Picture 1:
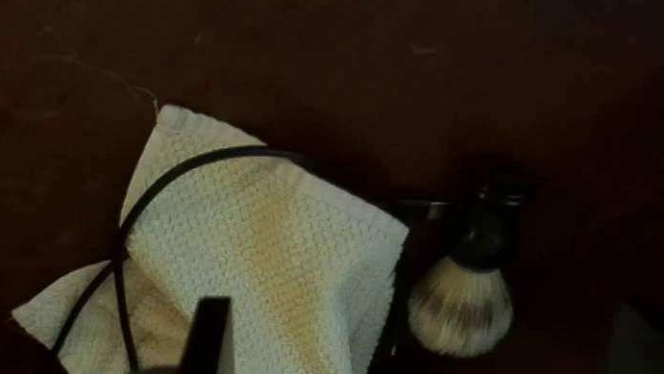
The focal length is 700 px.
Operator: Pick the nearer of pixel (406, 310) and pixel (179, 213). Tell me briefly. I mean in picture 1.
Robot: Closer: pixel (179, 213)
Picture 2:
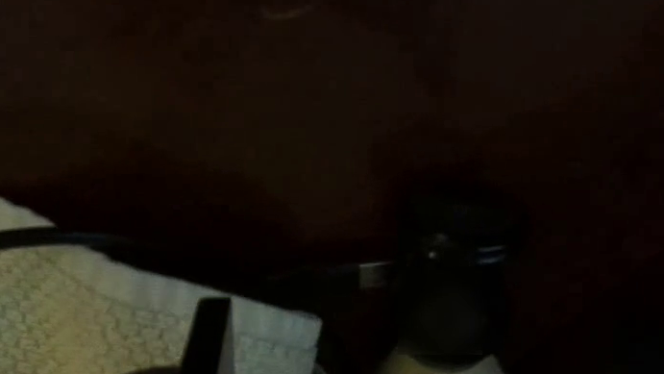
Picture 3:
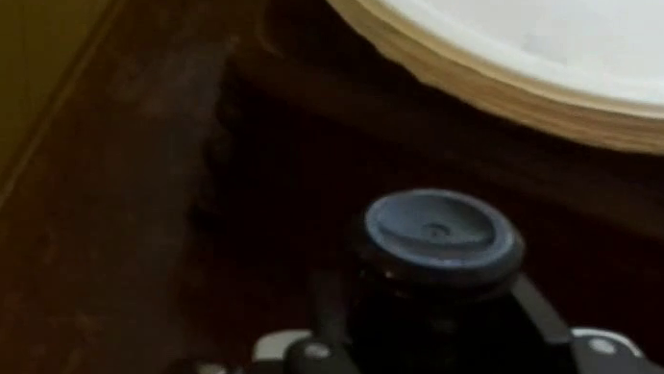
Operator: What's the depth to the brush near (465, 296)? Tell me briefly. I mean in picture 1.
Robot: Looks like 36.8 centimetres.
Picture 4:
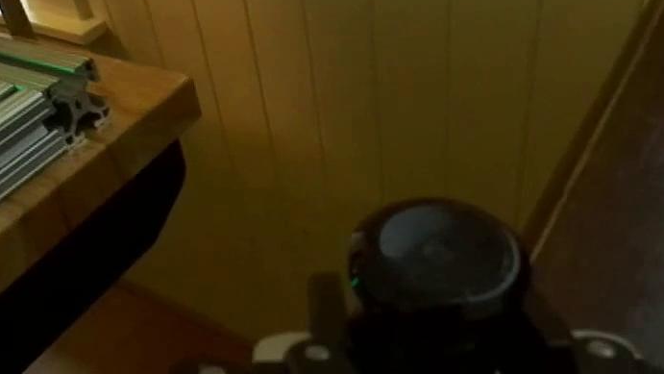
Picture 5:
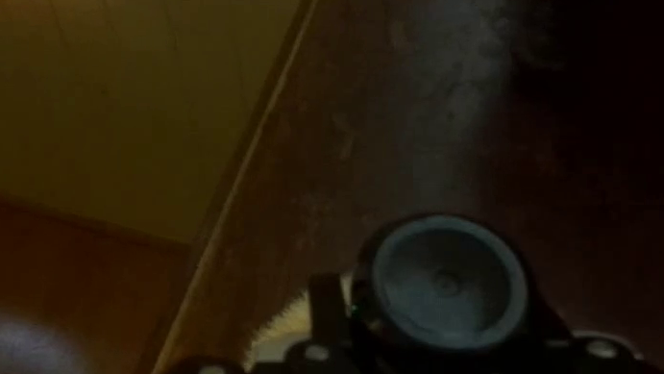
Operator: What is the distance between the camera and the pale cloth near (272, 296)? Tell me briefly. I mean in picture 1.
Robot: Somewhere near 34.2 centimetres.
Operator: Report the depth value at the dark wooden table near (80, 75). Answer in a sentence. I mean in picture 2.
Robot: The dark wooden table near (80, 75) sits about 18.2 centimetres away.
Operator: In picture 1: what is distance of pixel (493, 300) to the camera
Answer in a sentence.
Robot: The camera is 37.2 centimetres from pixel (493, 300).
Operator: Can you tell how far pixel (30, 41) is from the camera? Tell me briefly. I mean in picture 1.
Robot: Roughly 30.1 centimetres.
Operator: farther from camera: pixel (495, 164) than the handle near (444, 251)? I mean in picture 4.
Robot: yes
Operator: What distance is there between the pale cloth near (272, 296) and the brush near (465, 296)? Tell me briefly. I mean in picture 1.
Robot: About 10.2 centimetres, straight-line.
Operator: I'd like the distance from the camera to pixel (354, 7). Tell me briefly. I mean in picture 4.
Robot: Estimated at 71.7 centimetres.
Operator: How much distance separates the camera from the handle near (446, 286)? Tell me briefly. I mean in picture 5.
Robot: About 14.6 centimetres from the camera.
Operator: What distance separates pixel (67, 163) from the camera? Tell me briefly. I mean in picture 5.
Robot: Somewhere near 113.8 centimetres.
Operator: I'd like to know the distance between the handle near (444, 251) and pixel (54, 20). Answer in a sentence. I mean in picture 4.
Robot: It comes to 95.5 centimetres.
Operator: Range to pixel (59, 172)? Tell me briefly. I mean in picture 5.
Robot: Somewhere near 116.9 centimetres.
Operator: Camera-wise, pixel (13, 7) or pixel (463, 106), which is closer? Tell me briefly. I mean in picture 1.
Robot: Should be pixel (13, 7).
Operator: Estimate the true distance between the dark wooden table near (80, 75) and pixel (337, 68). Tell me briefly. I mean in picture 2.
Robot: About 6.8 centimetres.
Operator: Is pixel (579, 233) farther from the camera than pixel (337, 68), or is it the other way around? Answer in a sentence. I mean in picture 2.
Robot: Pixel (579, 233) lies farther out.
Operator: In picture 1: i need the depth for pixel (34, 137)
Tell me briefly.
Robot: Roughly 32.7 centimetres.
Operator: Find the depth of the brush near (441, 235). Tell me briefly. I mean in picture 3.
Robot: 14.5 centimetres, roughly.
